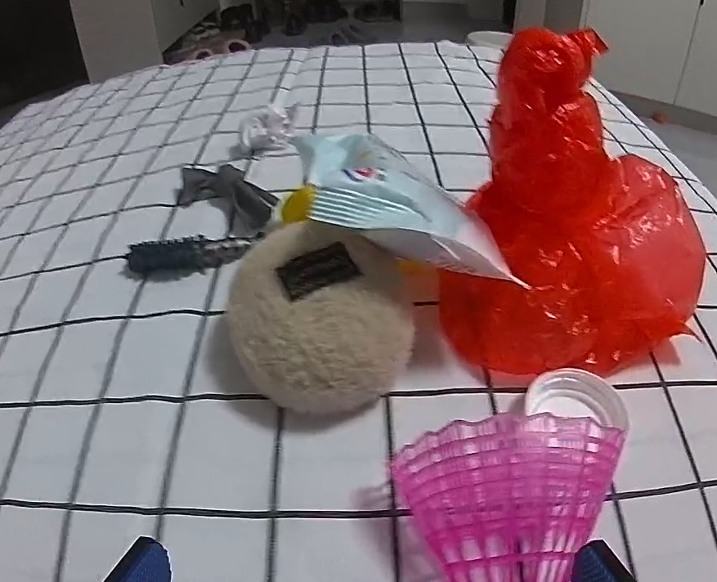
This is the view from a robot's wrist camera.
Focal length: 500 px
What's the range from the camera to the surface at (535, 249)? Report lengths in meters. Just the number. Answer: 0.171
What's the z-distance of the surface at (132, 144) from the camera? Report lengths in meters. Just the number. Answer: 0.363
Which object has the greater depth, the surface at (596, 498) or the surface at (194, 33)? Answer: surface at (194, 33)
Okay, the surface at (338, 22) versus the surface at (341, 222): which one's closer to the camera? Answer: surface at (341, 222)
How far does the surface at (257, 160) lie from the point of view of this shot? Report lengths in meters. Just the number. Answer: 0.317
